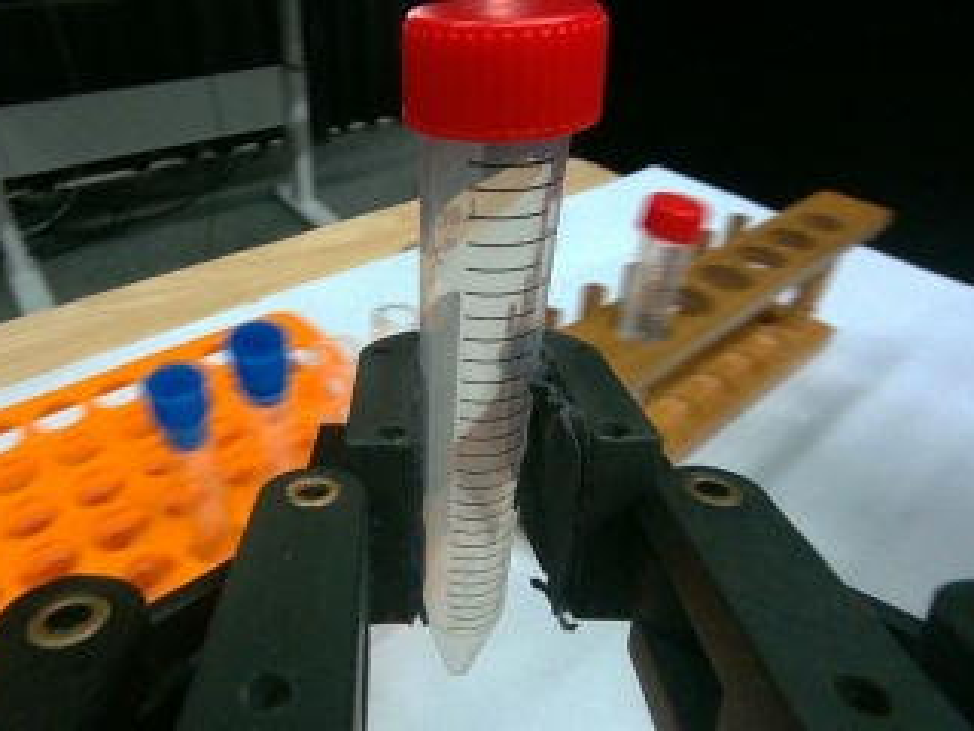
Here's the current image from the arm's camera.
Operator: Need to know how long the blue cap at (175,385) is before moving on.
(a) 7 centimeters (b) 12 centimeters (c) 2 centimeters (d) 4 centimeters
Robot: c
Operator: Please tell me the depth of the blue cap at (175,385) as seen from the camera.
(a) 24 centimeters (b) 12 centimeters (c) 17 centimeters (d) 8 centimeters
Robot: c
